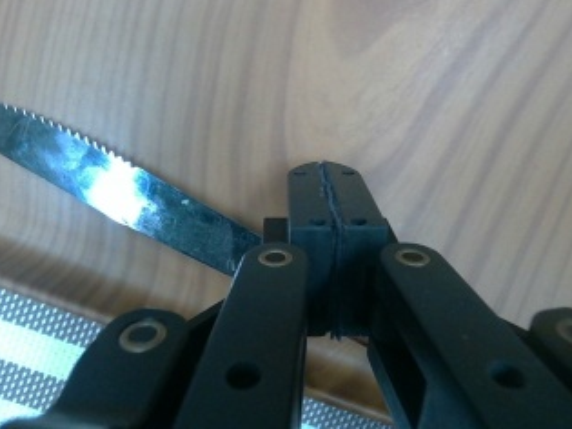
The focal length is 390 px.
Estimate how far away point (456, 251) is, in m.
0.112
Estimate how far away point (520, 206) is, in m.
0.111
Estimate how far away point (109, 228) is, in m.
0.105
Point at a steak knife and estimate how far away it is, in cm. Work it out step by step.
Pixel: (91, 175)
Edges: (77, 197), (105, 148)
Size in pixels = √((105 − 77)² + (197 − 148)²) = 56 px
Actual size ≈ 1.5 cm
Depth = focal length × actual size ÷ size in pixels = 390 × 1.5 ÷ 56 = 10.4 cm
